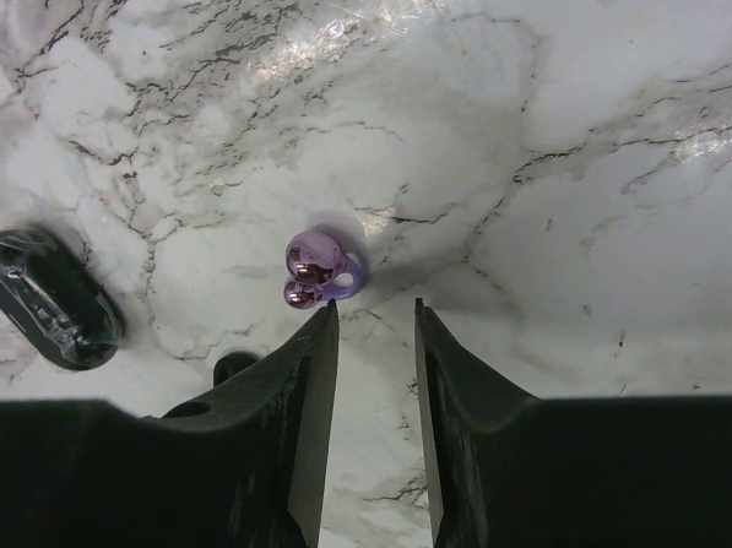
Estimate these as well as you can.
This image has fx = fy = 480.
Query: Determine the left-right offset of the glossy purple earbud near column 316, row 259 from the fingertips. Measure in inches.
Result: left by 0.7 inches
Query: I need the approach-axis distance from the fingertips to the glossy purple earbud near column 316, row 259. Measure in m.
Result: 0.014 metres
